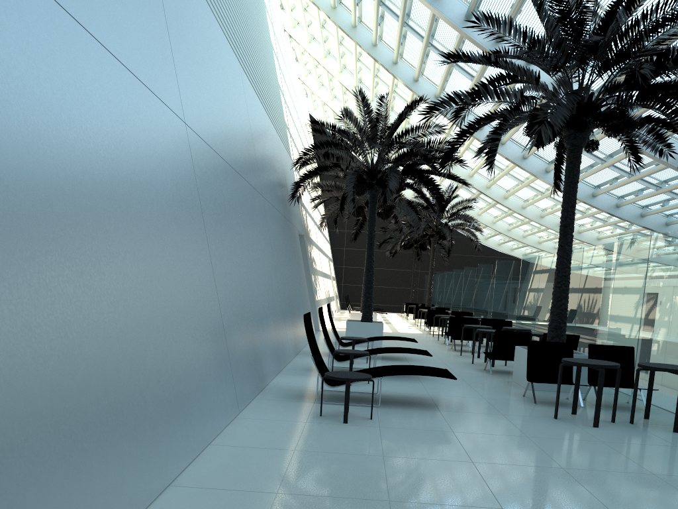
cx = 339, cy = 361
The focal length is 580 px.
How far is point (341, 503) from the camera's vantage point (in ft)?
13.5

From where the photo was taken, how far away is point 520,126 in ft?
60.8

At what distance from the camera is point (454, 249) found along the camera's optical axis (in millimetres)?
39671

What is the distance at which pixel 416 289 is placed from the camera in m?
40.1

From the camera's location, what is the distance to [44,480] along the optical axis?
273 centimetres

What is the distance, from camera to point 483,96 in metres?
9.69

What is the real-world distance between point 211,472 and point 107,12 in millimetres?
3700

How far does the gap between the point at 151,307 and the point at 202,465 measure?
1350 mm

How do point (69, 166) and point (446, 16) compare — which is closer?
point (69, 166)

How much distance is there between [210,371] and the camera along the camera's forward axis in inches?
229

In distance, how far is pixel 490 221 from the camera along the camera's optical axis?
32930mm

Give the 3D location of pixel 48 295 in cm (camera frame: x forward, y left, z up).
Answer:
(302, 152, 35)

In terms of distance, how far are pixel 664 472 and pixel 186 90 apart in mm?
6426

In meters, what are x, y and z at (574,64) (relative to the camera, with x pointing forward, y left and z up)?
(8.87, -3.62, 4.57)

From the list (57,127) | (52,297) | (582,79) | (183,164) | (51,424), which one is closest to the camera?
(51,424)

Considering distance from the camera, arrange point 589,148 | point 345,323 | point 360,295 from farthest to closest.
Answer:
point 360,295 > point 345,323 > point 589,148

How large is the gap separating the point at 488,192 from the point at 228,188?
21.3 m

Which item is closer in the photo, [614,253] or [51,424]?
[51,424]

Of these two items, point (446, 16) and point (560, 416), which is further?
point (446, 16)

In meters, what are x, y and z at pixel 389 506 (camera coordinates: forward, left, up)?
(4.12, -0.36, -1.03)

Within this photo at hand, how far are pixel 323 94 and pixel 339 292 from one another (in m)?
12.9

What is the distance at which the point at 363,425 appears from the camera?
255 inches

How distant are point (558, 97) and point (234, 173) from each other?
484 centimetres
